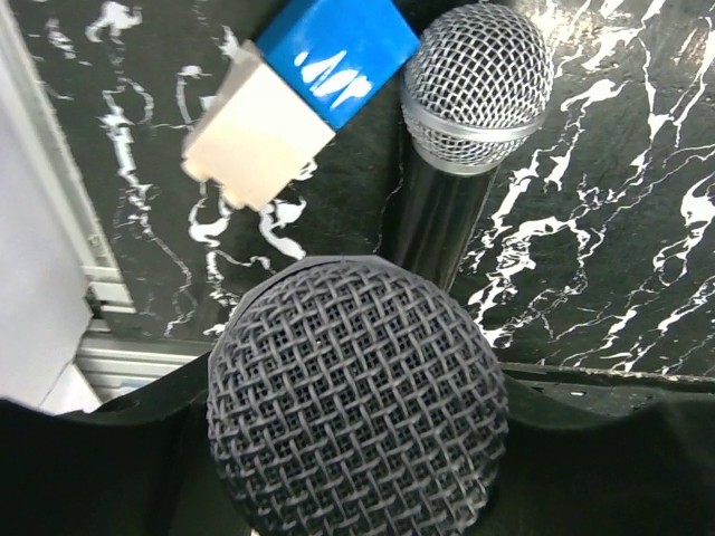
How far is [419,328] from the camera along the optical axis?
7.8 centimetres

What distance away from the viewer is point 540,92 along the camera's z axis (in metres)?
0.136

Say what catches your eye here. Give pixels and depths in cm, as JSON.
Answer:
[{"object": "silver-headed microphone", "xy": [475, 73], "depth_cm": 12.9}, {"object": "blue-and-white block", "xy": [303, 91], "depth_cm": 13.5}, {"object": "dark-grilled microphone", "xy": [355, 403], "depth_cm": 7.2}]

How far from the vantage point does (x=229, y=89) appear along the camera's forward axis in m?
0.139

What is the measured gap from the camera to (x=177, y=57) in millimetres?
170

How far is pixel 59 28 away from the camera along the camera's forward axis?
16.2cm

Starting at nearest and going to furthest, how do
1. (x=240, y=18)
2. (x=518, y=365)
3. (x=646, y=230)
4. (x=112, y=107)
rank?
(x=240, y=18) < (x=112, y=107) < (x=646, y=230) < (x=518, y=365)

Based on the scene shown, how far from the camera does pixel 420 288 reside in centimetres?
8.2

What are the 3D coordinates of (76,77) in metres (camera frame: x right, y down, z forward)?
(-0.111, -0.079, 0.177)

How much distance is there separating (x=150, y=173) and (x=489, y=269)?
197 mm

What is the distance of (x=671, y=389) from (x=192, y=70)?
1.543ft

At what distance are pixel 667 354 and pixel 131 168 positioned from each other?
40.3 centimetres

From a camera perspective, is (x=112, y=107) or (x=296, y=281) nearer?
(x=296, y=281)

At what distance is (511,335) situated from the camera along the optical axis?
32.7cm

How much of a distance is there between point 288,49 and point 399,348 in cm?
9.8

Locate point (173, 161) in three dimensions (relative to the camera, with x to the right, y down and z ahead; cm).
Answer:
(-8.4, -5.3, 20.8)

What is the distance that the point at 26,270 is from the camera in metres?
0.265

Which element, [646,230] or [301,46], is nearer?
[301,46]
